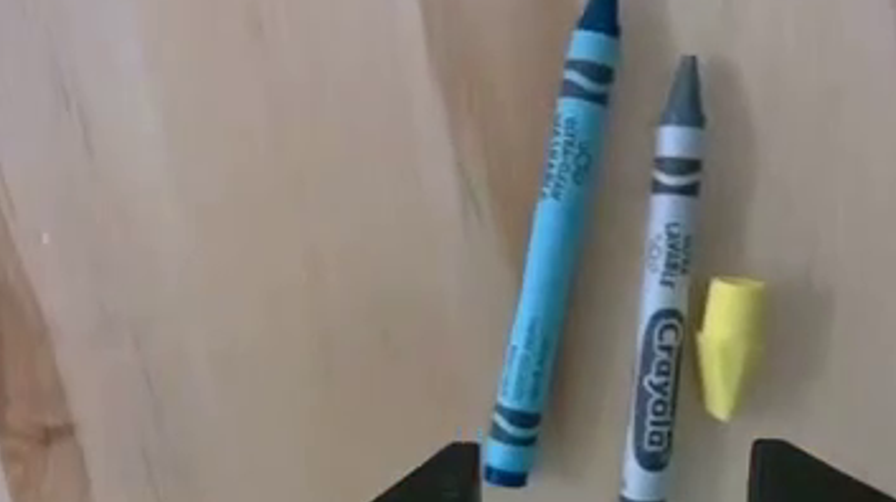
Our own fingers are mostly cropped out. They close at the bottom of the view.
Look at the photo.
Q1. The gripper must shift which way to line up with the blue crayon at (549, 234), left or right?
A1. left

Q2. tell me up or down in the wrist image to point at the blue crayon at (549, 234)
A2. up

Q3. i need the depth for the grey crayon at (658, 323)
Round it.
A3. 6 in

